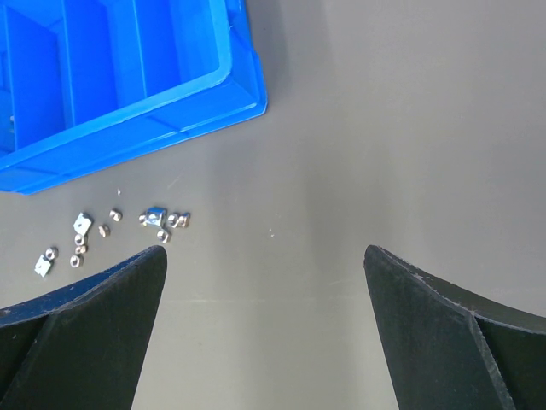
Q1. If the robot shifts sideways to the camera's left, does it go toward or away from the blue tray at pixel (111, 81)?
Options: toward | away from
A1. toward

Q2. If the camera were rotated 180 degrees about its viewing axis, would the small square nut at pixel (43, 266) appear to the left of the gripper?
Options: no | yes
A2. no

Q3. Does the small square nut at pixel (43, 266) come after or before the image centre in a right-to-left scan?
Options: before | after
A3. after

